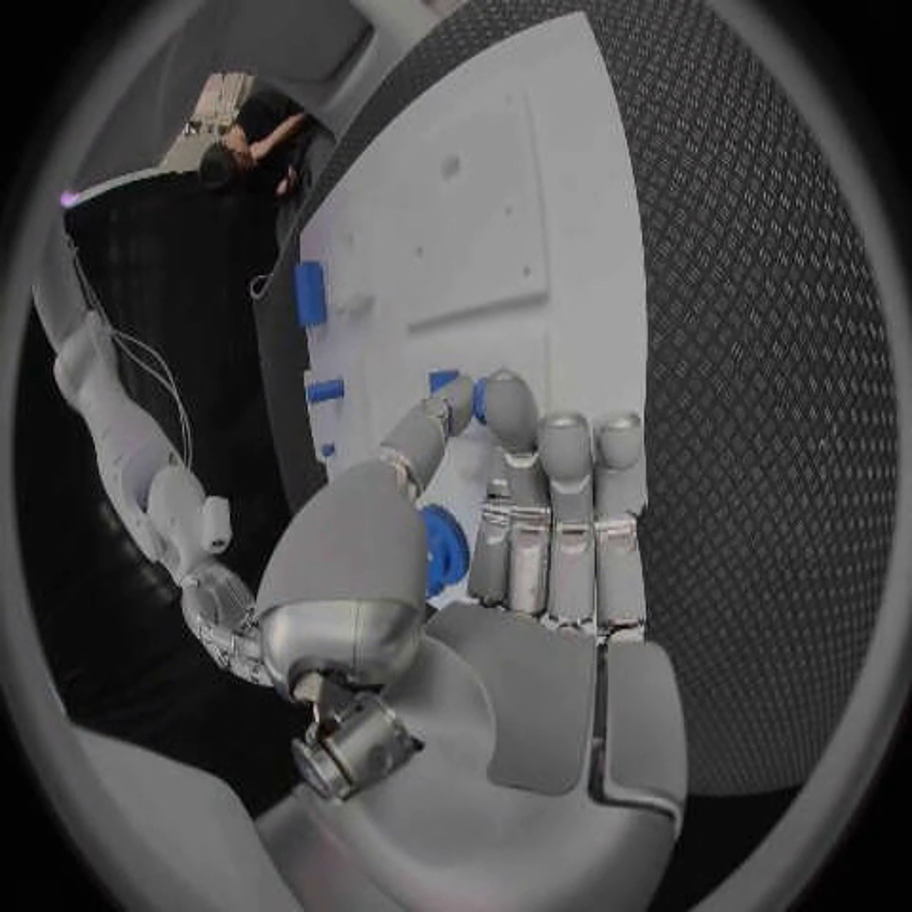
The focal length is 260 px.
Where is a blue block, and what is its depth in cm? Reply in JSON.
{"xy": [308, 276], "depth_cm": 23.2}
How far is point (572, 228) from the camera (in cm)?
10.6
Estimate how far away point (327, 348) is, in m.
0.273
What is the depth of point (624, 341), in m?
0.106
